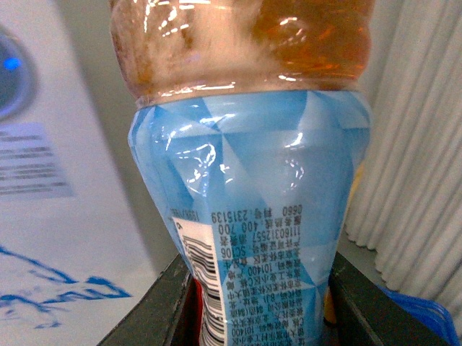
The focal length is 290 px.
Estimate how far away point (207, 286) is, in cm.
6.6
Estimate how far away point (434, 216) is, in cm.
63.9
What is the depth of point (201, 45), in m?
0.06
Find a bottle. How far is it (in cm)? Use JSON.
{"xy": [249, 135], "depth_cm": 6.0}
